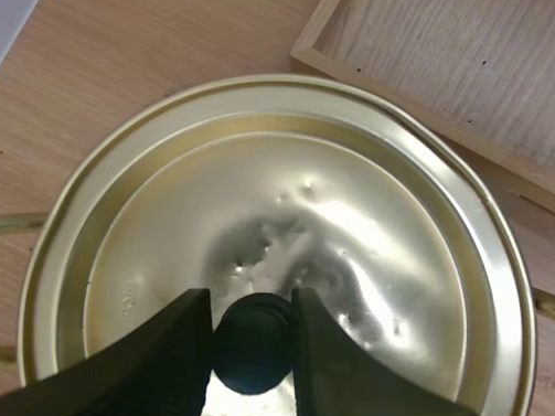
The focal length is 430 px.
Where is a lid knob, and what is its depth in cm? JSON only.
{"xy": [254, 353], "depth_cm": 11.9}
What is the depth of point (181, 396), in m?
0.099
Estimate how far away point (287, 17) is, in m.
0.226
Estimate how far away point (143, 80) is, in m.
0.229
